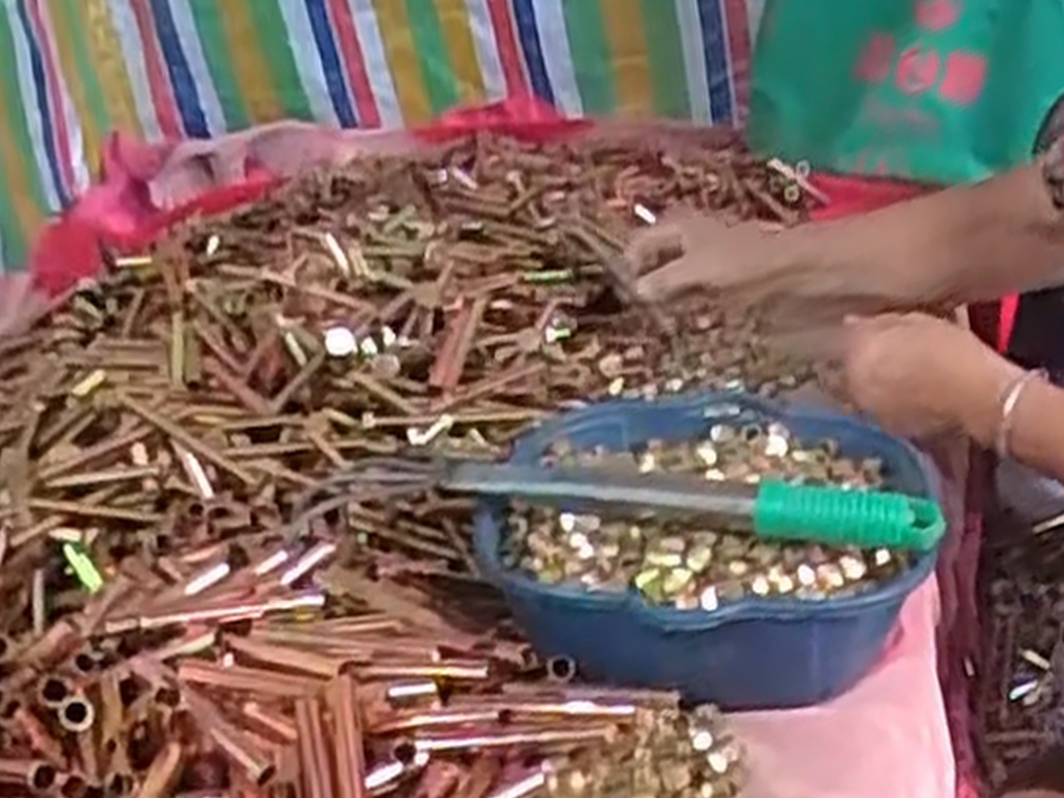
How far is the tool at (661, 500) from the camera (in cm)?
71.3
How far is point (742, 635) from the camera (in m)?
0.71
